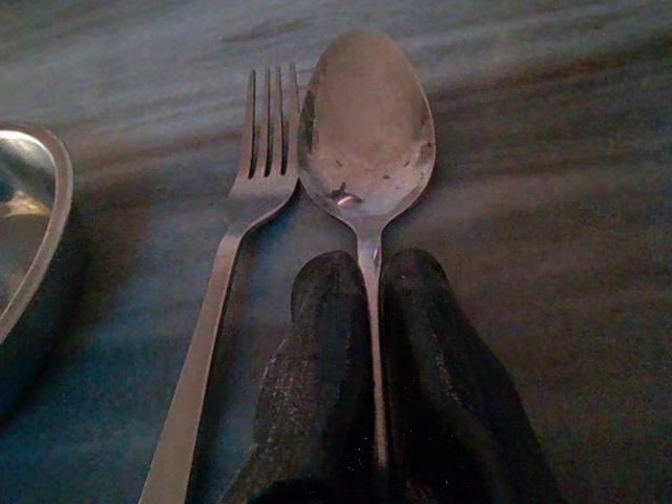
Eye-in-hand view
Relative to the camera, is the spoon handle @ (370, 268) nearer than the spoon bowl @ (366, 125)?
yes
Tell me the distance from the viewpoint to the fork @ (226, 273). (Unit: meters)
0.117 meters
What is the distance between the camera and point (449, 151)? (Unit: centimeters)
12.6 centimeters
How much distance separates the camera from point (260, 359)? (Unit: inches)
4.0 inches
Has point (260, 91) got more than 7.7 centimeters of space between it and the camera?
yes
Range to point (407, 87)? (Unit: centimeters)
13.5 centimeters
